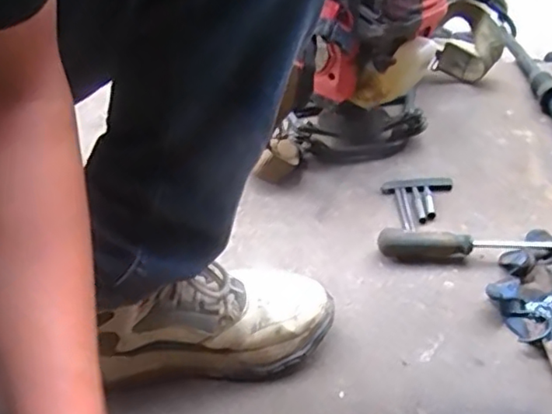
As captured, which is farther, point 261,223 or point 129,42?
point 261,223

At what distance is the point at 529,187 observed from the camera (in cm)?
74.0

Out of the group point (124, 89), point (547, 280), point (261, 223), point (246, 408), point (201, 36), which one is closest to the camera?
point (201, 36)

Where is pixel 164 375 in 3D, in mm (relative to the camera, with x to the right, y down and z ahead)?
(-109, 166, 580)

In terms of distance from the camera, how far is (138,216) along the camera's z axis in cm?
46.3

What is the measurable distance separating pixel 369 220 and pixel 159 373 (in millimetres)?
307

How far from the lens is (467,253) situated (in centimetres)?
64.5

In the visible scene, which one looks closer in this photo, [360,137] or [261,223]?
[261,223]

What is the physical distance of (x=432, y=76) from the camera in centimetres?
98.9

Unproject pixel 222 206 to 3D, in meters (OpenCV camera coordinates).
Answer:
(-0.042, 0.000, 0.477)

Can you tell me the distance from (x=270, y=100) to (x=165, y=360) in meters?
0.288

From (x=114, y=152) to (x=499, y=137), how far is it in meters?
0.589

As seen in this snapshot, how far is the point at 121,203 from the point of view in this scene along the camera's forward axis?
0.467 meters

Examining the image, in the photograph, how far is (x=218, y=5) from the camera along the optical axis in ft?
1.278

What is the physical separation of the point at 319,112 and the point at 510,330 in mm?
443

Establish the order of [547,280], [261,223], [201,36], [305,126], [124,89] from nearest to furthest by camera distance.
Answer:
[201,36], [124,89], [547,280], [261,223], [305,126]

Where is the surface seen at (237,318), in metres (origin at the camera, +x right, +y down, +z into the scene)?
(-0.035, 0.104, 0.546)

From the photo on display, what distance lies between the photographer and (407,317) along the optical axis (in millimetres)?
603

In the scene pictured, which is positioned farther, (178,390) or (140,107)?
(178,390)

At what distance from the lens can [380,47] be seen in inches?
28.58

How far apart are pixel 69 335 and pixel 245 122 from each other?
192 mm

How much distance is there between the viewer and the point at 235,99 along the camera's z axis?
0.424m

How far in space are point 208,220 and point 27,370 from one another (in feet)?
0.618
